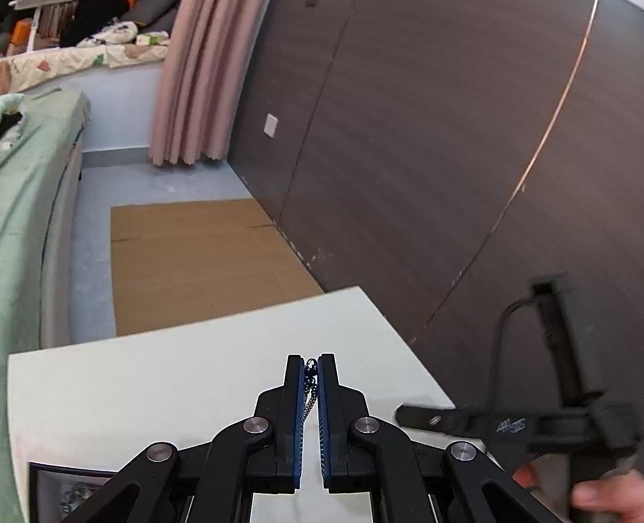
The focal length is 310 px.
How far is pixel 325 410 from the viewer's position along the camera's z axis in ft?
0.293

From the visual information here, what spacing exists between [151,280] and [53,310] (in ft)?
1.498

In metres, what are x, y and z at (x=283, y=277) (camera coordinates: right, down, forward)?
(-0.133, 0.055, 1.082)

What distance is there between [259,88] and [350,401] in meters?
1.522

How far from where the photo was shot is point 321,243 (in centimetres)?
107.4

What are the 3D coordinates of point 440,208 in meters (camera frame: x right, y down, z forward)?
(0.280, -0.127, 0.692)

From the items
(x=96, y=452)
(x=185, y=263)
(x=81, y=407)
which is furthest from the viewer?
(x=185, y=263)

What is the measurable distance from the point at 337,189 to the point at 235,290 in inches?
17.86

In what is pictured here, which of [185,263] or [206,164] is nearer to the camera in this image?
[185,263]

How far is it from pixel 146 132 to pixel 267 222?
33.13 inches

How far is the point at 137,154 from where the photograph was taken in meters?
1.366

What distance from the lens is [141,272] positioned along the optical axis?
2.895 ft

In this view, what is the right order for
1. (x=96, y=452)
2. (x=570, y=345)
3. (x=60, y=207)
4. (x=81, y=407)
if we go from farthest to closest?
(x=60, y=207) → (x=81, y=407) → (x=96, y=452) → (x=570, y=345)

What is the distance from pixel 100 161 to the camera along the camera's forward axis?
1263 mm

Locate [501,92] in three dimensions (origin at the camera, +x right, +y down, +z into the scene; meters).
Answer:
(0.386, -0.366, 0.517)

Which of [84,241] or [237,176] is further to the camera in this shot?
[237,176]

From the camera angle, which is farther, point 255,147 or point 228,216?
point 255,147

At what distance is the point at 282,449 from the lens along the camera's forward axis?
7.2cm

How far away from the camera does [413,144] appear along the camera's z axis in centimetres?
72.9

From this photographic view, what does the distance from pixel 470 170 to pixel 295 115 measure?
74.3 centimetres

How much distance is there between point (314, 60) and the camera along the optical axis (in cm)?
98.3

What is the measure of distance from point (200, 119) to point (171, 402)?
143.4 cm

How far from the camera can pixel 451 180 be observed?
65.9 centimetres
